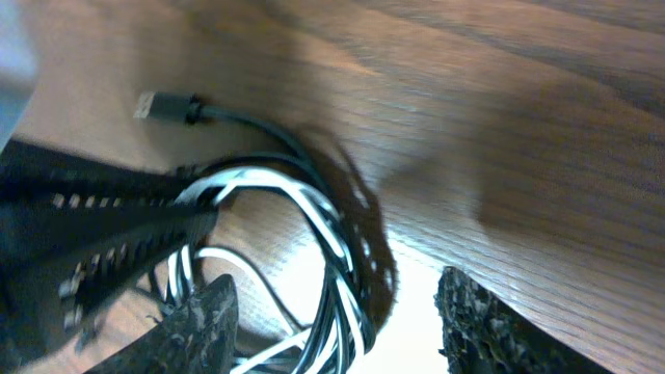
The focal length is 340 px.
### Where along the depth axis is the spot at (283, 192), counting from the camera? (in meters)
It's roughly 0.151 m from the lens.

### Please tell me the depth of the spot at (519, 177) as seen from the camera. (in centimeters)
It's 10.9 cm away.

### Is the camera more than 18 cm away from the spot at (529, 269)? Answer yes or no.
no

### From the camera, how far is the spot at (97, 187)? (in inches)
The camera is 4.9 in from the spot at (97, 187).

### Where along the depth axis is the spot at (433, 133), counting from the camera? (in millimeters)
Around 121 mm.

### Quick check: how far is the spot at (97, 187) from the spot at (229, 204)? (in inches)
About 2.3 in apart.

